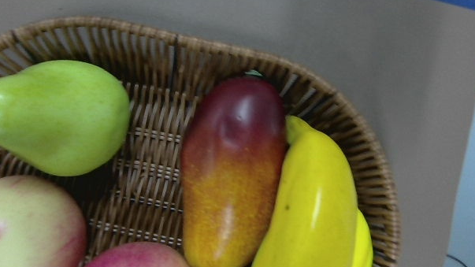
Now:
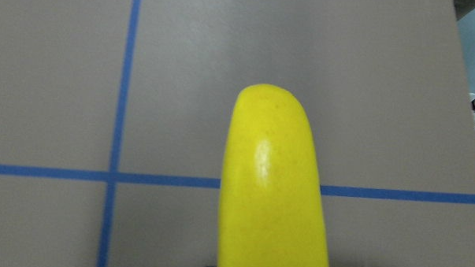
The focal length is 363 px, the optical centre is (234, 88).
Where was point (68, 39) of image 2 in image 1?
out of view
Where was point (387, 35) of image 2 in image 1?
out of view
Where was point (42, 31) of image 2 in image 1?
out of view
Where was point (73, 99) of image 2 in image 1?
out of view
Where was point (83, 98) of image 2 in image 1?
out of view
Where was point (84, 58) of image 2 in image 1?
out of view
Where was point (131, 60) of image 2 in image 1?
out of view
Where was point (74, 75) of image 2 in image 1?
out of view
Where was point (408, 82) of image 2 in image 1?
out of view
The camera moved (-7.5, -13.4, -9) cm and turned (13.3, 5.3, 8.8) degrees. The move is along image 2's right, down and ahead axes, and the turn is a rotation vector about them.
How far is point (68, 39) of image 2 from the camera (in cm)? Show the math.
Match in image 1: out of view, so can't triangulate
Depth by eye ≈ 40.7 cm
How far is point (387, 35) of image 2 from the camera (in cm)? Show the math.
Match in image 1: out of view, so can't triangulate
Depth by eye ≈ 44.2 cm
